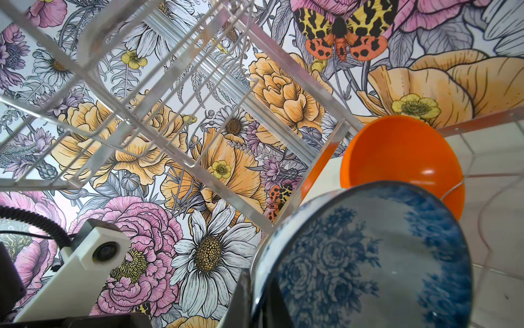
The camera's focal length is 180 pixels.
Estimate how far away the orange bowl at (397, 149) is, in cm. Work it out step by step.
Actual size ~ 10.6 cm
Edge pixels: (347, 149), (457, 161)
Size in pixels = sqrt((457 - 347)**2 + (161 - 149)**2) = 111 px
Distance from the camera = focal length * actual size / size in pixels = 180 * 10.6 / 111 = 17.2 cm
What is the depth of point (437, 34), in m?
0.223
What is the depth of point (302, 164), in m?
0.673
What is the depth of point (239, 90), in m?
0.608
